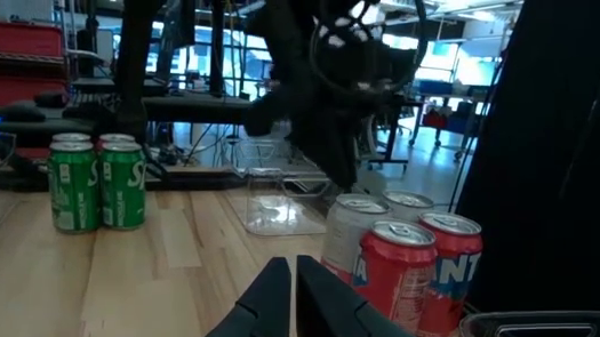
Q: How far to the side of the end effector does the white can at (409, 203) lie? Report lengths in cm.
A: Just about 16.4 cm right.
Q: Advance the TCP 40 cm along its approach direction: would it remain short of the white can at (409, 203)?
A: no
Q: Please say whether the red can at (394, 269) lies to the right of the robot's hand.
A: yes
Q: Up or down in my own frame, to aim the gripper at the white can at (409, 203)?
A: It's down in the gripper's frame.
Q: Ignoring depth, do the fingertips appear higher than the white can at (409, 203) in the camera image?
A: No.
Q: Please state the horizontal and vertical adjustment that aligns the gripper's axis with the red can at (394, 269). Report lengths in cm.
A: It's 11.1 cm right and 9.9 cm down in the gripper's frame.
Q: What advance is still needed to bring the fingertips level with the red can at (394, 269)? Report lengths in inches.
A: Roughly 6.8 in.
